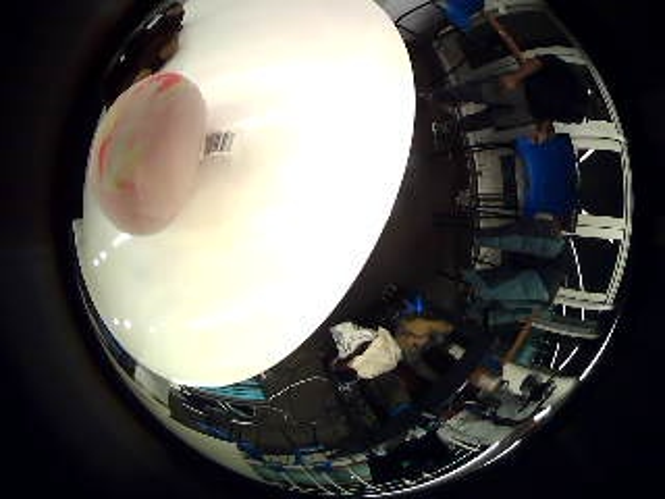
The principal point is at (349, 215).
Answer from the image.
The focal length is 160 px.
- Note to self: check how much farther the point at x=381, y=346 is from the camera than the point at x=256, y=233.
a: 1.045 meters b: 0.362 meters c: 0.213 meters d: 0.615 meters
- d: 0.615 meters
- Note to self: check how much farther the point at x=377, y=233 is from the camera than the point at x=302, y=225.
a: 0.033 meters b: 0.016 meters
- a: 0.033 meters
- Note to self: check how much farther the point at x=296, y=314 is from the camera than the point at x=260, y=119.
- 0.023 meters
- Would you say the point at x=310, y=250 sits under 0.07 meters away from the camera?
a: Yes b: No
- b: No
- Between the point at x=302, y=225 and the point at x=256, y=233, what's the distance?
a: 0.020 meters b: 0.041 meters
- b: 0.041 meters
